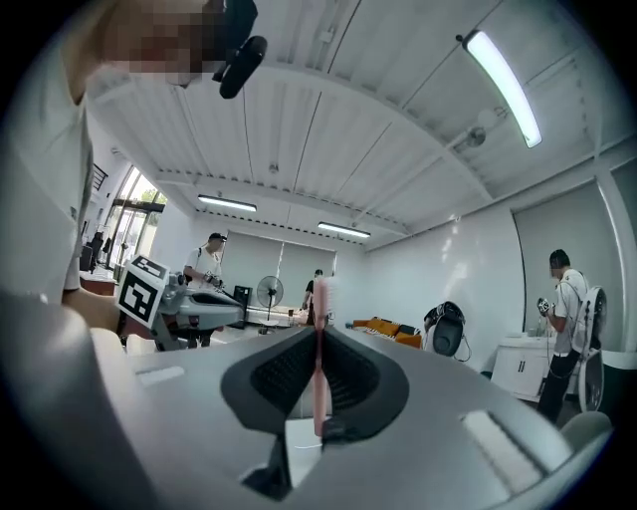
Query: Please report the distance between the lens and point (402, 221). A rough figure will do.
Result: 2.9 m.
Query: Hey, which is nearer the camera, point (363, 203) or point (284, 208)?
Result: Point (363, 203).
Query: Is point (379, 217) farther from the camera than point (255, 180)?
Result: Yes.
